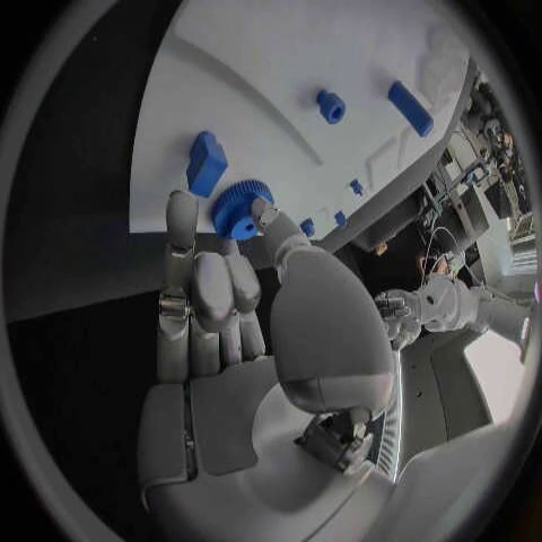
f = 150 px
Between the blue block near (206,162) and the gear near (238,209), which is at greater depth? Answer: The gear, it's more distant.
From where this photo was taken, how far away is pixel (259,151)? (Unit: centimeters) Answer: Roughly 9.5 centimeters from the viewpoint.
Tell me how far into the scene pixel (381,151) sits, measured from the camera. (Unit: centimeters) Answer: Close to 13.7 centimeters.
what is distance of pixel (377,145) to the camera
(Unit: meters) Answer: 0.127 meters or so.
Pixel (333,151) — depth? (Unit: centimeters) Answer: It's 11.3 centimeters away.
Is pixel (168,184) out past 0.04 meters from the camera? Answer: yep
